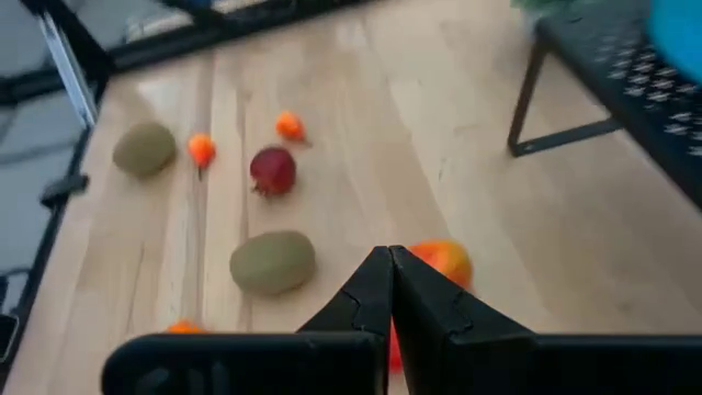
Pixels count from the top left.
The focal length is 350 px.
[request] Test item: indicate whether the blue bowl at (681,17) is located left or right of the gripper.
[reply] Right
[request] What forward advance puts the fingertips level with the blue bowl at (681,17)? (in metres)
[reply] Roughly 0.096 metres
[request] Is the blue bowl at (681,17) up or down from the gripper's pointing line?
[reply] Up
